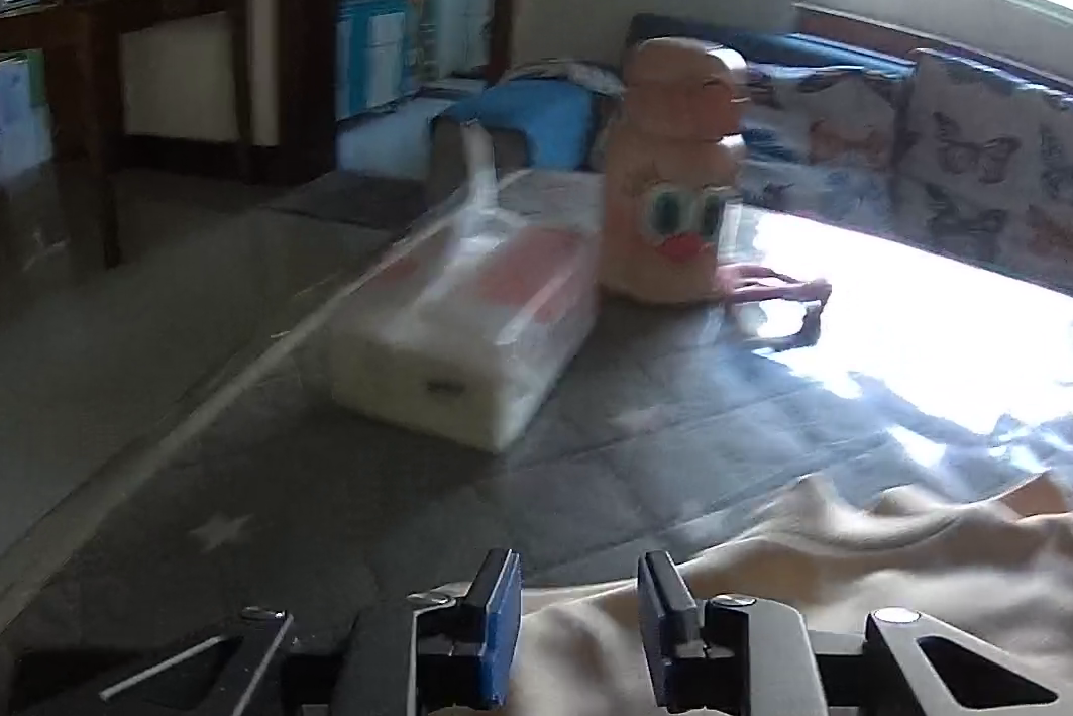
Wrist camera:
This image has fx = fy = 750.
* **the pink cartoon bottle at (671,143)_width:** 7.4 cm.
* **front-most of the pink cartoon bottle at (671,143), the cream cloth at (1064,591):** The cream cloth.
